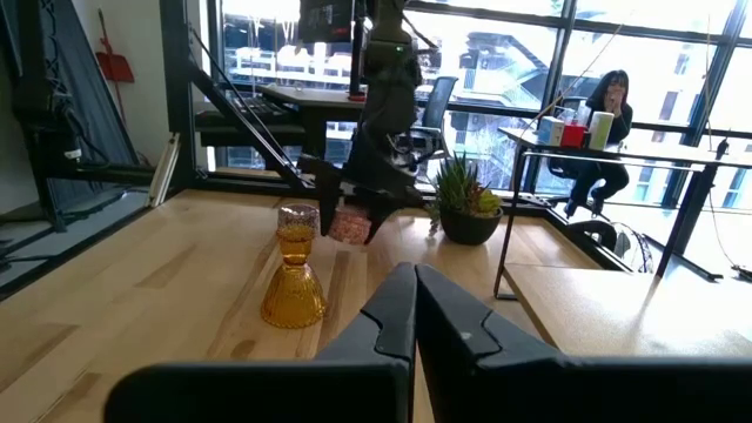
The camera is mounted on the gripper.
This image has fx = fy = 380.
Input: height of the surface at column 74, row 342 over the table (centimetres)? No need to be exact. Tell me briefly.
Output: Its height is 0 cm.
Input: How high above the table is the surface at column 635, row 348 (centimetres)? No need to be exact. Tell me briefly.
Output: It's 5 cm up.
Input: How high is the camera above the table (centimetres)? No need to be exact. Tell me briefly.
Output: It's 24 cm up.
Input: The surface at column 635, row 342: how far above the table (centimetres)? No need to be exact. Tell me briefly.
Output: It's 5 cm up.
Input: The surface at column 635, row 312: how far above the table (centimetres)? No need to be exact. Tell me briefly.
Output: Its height is 5 cm.
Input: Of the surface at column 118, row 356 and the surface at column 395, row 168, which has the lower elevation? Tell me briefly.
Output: The surface at column 118, row 356 is lower.
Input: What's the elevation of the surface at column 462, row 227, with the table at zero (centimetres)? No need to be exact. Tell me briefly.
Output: Its height is 3 cm.
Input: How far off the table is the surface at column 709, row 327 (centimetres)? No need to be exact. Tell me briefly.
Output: Its height is 5 cm.
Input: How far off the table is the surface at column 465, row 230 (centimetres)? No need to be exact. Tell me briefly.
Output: It's 3 cm up.
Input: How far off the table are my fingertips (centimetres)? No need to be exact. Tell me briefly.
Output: The tips are 19 cm up.
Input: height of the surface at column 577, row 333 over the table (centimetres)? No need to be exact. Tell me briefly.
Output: Its height is 5 cm.
